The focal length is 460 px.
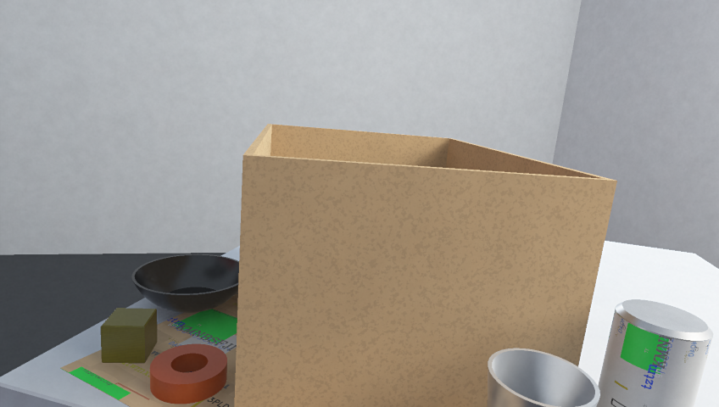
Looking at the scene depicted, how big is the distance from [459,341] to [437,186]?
13.6 cm

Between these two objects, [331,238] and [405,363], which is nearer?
[331,238]

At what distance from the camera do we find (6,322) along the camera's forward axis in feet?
7.505

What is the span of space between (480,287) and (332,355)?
13.4 cm

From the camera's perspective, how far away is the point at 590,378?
1.083 feet

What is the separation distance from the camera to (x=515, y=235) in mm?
377

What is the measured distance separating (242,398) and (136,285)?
230 mm

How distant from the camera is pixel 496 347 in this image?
15.67 inches

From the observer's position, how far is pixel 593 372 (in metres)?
0.504

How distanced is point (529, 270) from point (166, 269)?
46.0cm

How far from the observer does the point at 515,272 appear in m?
0.385

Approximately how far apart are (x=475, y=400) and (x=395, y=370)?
0.267 feet

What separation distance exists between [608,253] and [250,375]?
86.1cm

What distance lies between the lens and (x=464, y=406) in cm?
40.7

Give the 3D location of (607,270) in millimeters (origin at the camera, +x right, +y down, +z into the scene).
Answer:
(462, 126, 860)

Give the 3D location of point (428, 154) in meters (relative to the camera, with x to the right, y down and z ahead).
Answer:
(0.114, -0.080, 0.758)

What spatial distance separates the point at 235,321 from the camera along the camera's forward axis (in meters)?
0.544

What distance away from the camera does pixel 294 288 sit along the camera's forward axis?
0.359m

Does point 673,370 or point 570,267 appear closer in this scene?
point 673,370

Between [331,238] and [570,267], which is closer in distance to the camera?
[331,238]

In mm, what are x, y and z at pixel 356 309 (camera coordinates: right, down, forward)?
(-2, 86, 371)
